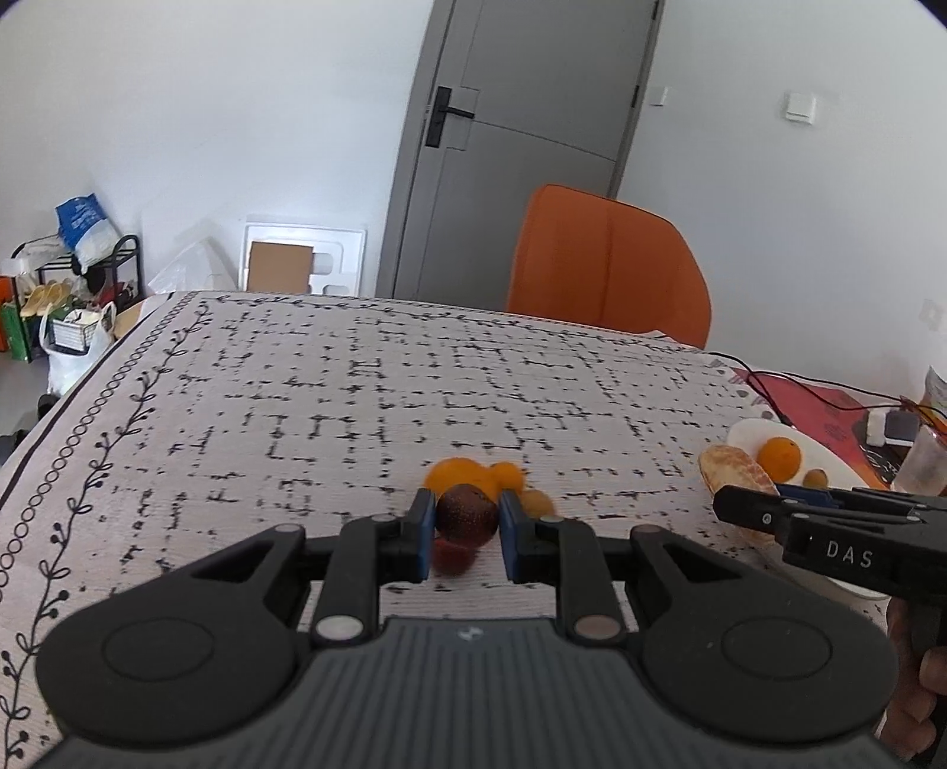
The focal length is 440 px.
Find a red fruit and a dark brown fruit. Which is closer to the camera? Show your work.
Red fruit: pixel (451, 559), depth: about 20.4 cm
Dark brown fruit: pixel (468, 516), depth: about 13.5 cm
Compare the depths: 13.5 < 20.4
Answer: dark brown fruit
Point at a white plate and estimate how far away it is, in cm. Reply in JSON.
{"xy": [747, 433], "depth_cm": 31.8}
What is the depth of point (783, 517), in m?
0.145
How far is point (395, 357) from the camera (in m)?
0.360
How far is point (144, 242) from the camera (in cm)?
131.2
